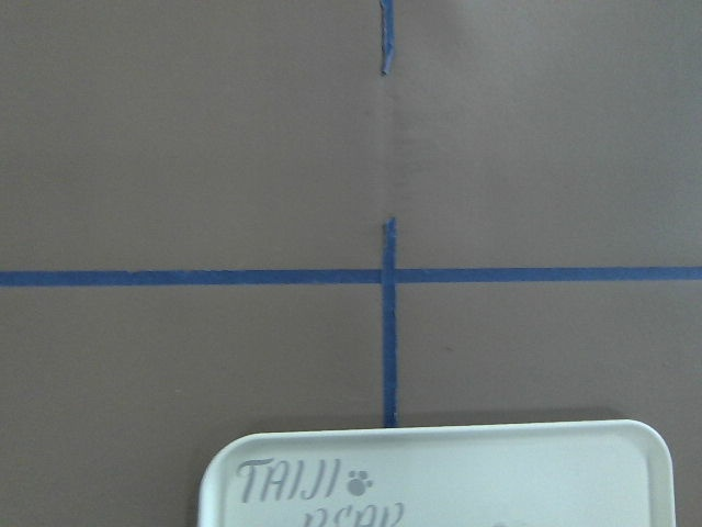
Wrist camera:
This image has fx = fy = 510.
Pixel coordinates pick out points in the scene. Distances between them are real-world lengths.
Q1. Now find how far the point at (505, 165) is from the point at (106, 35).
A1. As the crow flies, the point at (106, 35) to the point at (505, 165) is 0.288 m.

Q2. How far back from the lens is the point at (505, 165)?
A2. The point at (505, 165) lies at roughly 0.370 m from the camera.

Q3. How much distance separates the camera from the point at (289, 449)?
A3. In camera coordinates, the point at (289, 449) has a depth of 0.320 m.

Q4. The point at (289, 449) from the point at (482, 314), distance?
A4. The estimated distance from the point at (482, 314) to the point at (289, 449) is 0.157 m.

